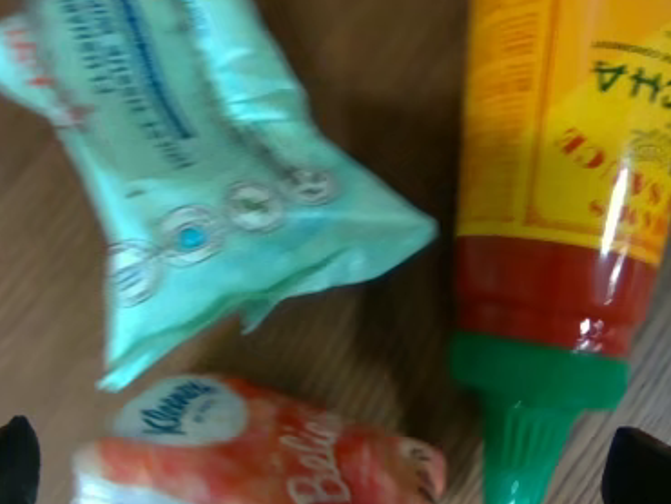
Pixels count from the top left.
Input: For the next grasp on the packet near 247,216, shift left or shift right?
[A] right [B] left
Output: B
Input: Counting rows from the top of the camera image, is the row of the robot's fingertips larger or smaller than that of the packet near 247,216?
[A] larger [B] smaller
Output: A
